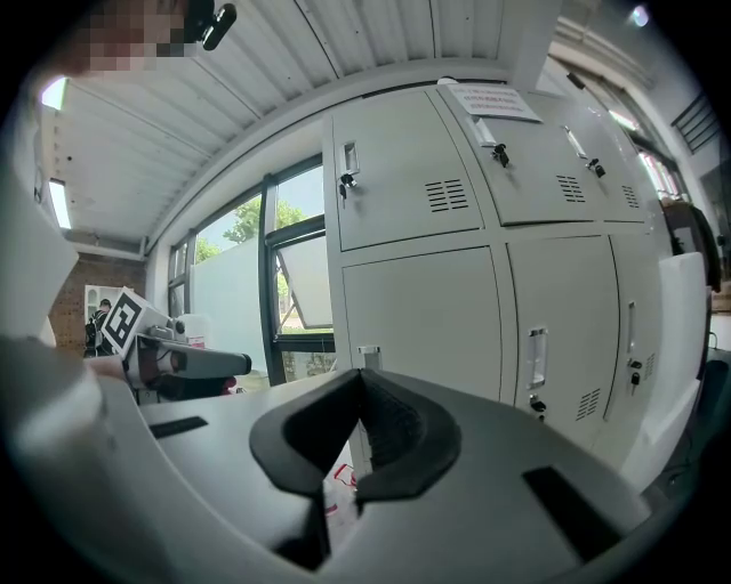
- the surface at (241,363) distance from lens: 0.161m
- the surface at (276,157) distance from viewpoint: 1.197m
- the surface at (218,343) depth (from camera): 1.629m
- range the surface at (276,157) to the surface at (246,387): 2.302m
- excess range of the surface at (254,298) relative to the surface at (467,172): 1.168m
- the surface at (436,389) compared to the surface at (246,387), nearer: the surface at (436,389)
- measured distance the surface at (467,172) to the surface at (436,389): 0.358m
